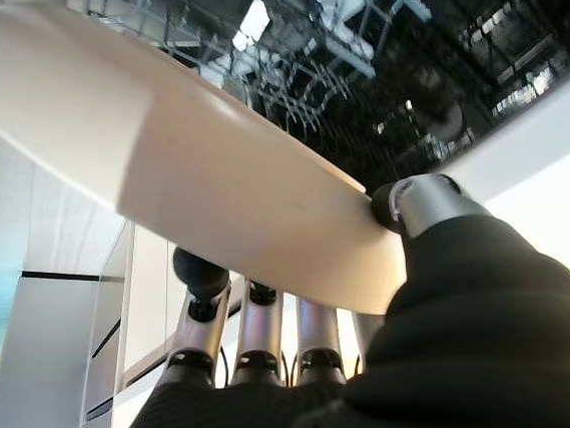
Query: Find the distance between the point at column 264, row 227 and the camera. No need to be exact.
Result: Approximately 85 mm.
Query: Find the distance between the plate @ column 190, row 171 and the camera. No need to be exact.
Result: Approximately 80 mm.
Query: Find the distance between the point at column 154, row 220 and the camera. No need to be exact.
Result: Approximately 79 mm.
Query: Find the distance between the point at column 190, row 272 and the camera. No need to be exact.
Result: Approximately 91 mm.
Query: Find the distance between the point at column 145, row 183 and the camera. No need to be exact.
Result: Approximately 78 mm.
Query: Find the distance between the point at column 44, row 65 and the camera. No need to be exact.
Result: Approximately 76 mm.
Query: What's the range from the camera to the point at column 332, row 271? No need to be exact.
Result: Its depth is about 93 mm.
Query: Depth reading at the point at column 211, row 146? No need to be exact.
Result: Depth: 81 mm.
